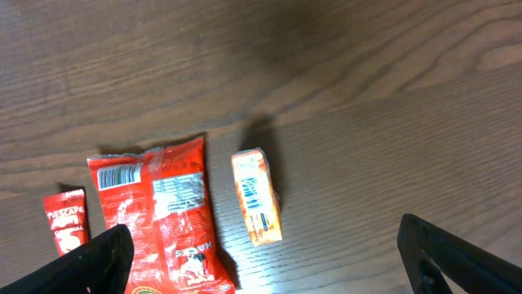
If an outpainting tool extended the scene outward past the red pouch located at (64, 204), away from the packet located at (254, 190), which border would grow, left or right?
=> Left
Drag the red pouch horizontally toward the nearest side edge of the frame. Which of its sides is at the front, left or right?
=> Left
